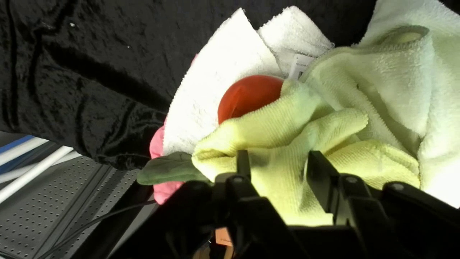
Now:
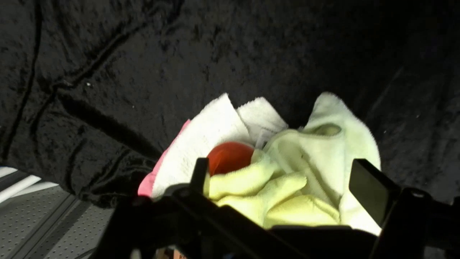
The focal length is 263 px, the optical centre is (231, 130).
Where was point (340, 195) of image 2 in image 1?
[419, 137]
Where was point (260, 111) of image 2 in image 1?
[292, 27]
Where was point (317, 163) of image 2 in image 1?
[382, 91]
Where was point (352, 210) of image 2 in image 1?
[440, 156]
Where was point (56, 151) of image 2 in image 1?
[61, 111]
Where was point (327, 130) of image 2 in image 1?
[401, 38]
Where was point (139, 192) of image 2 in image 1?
[151, 151]
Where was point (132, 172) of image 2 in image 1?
[143, 128]
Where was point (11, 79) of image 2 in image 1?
out of view
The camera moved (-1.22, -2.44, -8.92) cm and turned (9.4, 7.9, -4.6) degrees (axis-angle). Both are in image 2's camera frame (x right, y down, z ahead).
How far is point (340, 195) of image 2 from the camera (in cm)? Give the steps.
Match in image 1: (419, 137)
Lens distortion: small
Without the rotation = (419, 137) rotated by (-9.4, -7.9, 4.6) degrees = (369, 191)
Shift in x = 369 - 340 = 29 px
Pixels from centre = 369 - 231 = 138 px
Depth = (focal length * move right - pixels from centre * move ahead) / shift = (263 * (-1.22) - 138 * (-8.92)) / 29 = (-320.86 - (-1230.96)) / 29 = 910.1 / 29 = 31.4 cm
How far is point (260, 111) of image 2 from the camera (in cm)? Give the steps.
Match in image 1: (292, 27)
Lens distortion: small
Without the rotation = (292, 27) rotated by (-9.4, -7.9, 4.6) degrees = (259, 79)
Shift in y = 79 - 111 = -32 px
Pixels from centre = 79 - 130 = -51 px
Depth = (focal length * move down - pixels from centre * move ahead) / shift = (263 * (-2.44) - (-51) * (-8.92)) / (-32) = (-641.72 - 454.92) / (-32) = -1096.64 / (-32) = 34.3 cm
